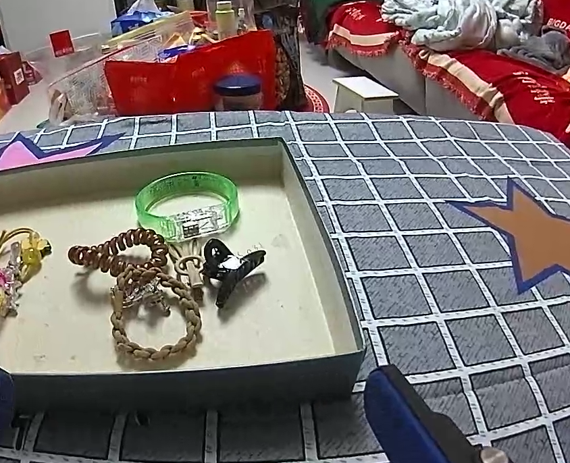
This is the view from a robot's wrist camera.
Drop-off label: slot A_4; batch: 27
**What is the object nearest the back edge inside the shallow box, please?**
A translucent green bracelet

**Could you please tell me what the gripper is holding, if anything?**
The gripper doesn't appear to be holding anything.

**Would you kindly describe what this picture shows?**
A shallow open box of hair accessories and a green bracelet sits on a grey and white checked cloth, with a red bag and red-covered seating in the background.

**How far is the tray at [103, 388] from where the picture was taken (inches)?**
6.0

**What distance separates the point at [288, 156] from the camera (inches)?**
12.0

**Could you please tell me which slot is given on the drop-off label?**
A_4

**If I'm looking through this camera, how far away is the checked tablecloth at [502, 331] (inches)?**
8.5

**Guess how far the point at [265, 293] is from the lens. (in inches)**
9.2

